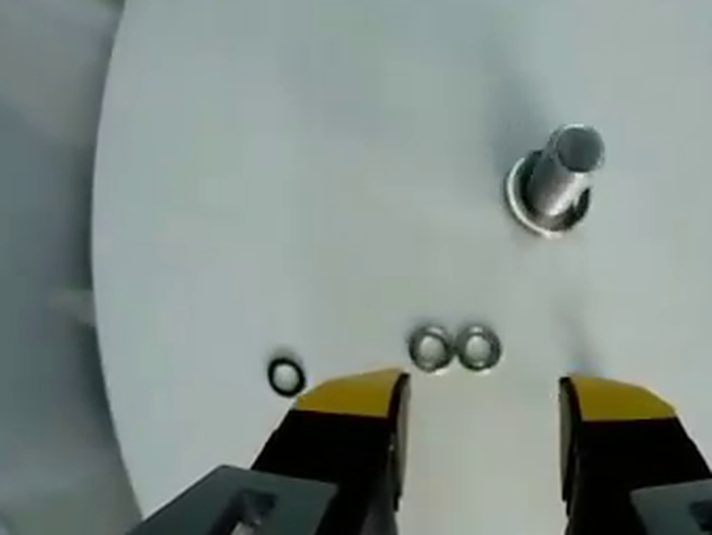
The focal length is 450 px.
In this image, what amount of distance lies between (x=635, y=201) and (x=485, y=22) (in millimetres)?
119

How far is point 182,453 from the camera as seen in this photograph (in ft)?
0.675

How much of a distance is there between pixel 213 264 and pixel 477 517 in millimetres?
166

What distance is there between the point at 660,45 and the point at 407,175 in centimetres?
15.6

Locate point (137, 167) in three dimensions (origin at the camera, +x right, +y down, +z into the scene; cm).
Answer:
(-12.8, -5.0, 23.2)

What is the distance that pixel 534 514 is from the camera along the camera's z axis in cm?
16.7

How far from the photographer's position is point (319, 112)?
0.689ft

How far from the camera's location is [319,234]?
0.663ft

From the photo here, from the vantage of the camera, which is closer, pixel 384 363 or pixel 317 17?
pixel 384 363

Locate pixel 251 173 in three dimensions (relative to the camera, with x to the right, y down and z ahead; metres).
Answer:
(-0.052, -0.044, 0.214)

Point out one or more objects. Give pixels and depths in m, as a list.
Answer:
- bolt [552,175]: 0.130 m
- lone washer [287,375]: 0.198 m

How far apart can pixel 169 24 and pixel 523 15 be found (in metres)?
0.221

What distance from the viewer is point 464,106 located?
0.638ft

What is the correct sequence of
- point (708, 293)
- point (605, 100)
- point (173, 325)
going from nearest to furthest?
1. point (708, 293)
2. point (605, 100)
3. point (173, 325)

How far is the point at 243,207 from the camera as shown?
212 mm

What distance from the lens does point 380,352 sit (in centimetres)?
19.0

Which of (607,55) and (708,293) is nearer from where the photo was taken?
(708,293)

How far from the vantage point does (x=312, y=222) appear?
20.3 cm
